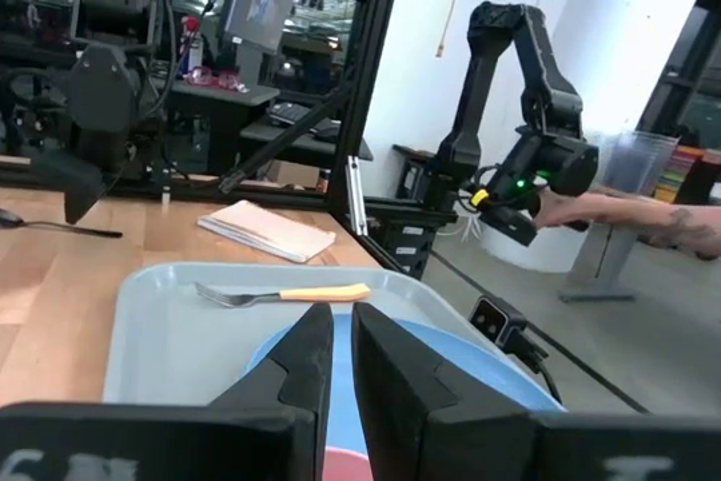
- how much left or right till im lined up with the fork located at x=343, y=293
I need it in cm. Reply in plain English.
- The TCP must translate sideways to align with the fork located at x=343, y=293, by 4.3cm to the right.
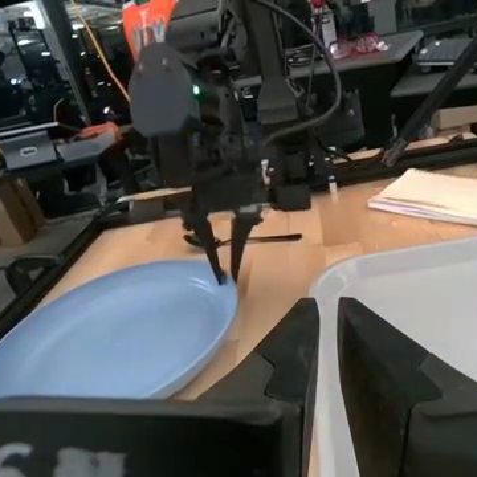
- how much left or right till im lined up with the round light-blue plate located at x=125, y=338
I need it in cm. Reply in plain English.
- The TCP must translate sideways to align with the round light-blue plate located at x=125, y=338, by 19.1cm to the left.
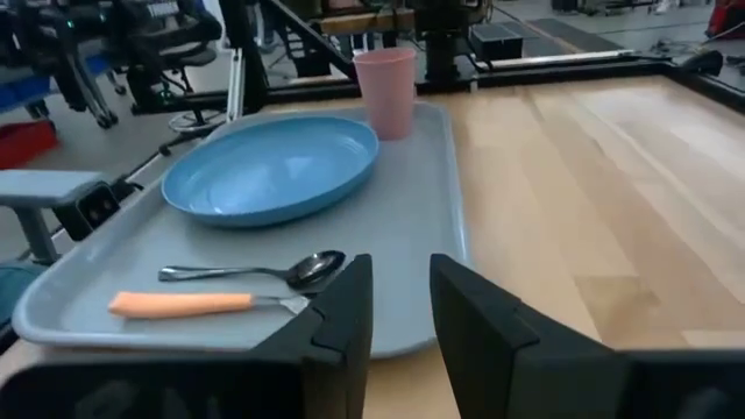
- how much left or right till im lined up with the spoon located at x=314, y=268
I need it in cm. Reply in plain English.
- The TCP must translate sideways to align with the spoon located at x=314, y=268, by 5.5cm to the left.
